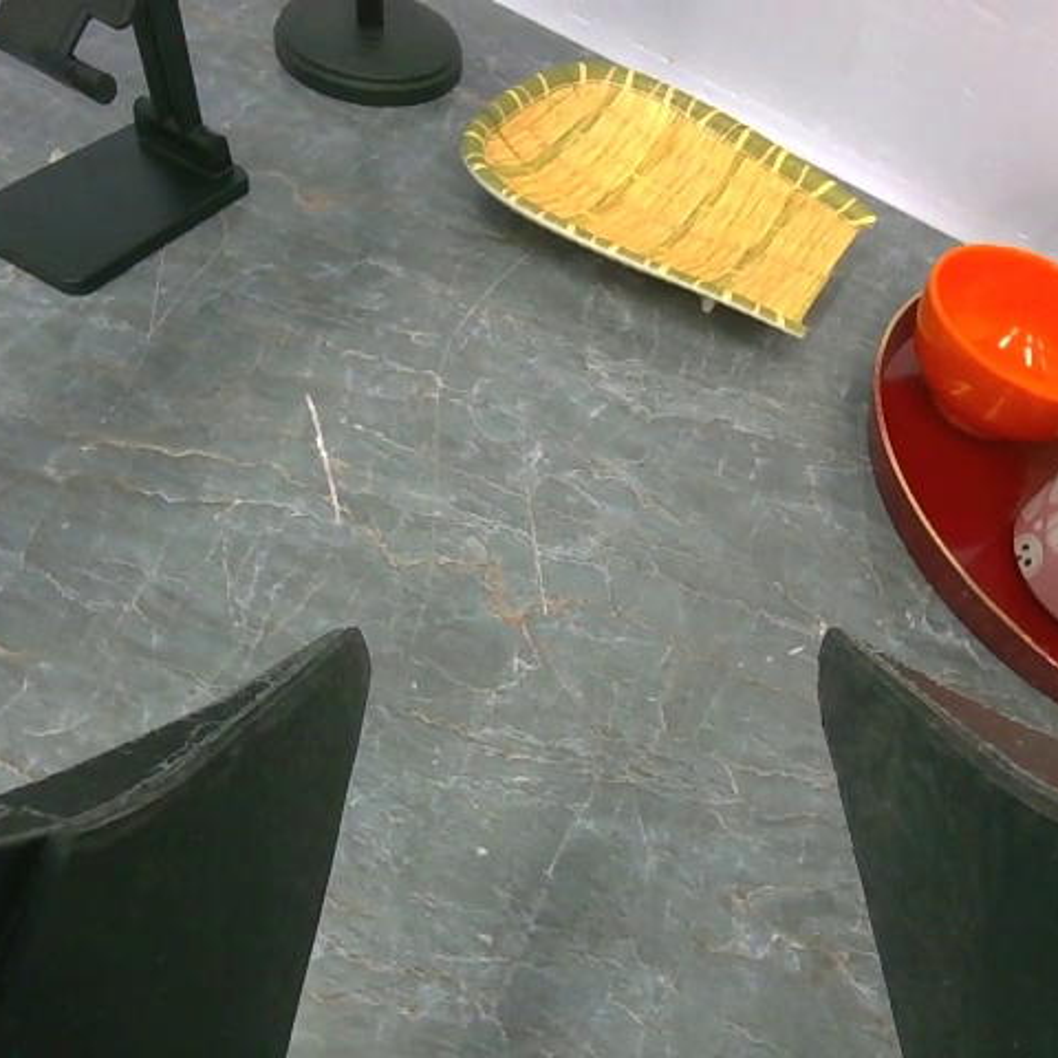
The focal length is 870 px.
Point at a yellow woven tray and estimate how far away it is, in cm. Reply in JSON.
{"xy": [666, 188], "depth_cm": 50.1}
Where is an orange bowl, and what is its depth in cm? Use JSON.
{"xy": [1028, 342], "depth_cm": 44.2}
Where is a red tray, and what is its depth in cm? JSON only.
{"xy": [951, 525], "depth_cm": 39.8}
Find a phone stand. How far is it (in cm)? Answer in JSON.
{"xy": [113, 203], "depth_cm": 40.3}
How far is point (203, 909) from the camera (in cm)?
8.9
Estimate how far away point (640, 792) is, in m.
0.301
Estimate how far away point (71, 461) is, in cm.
32.9
